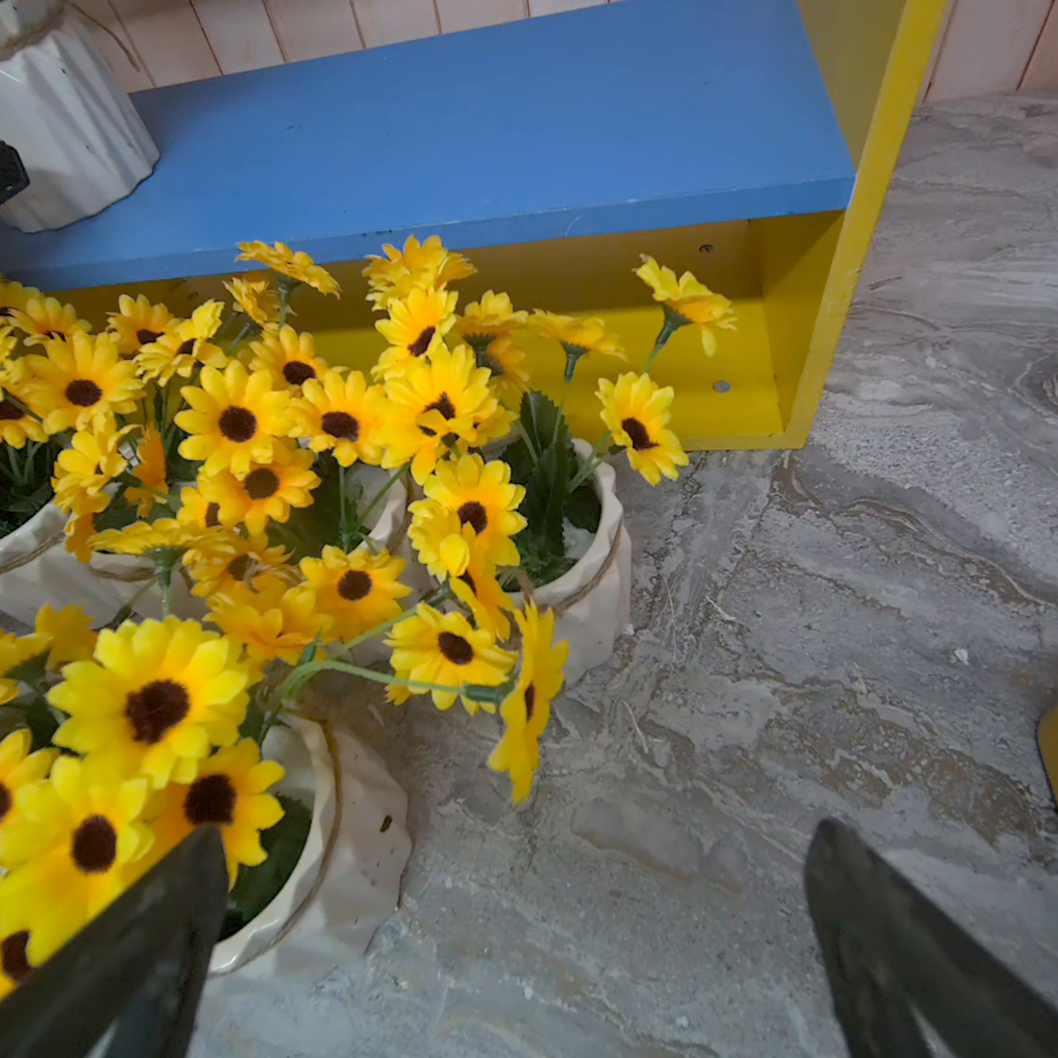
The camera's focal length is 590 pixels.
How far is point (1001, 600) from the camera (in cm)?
27.0
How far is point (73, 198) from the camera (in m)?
0.320
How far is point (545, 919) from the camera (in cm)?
23.6
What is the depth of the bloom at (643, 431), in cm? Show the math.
Physical span ≈ 3.8 cm
Edges: (630, 373), (655, 483)
Span in pixels = sqrt((655 - 630)^2 + (483 - 373)^2) = 113 px
Distance from the camera = focal length * physical span / span in pixels = 590 * 3.8 / 113 = 19.8 cm
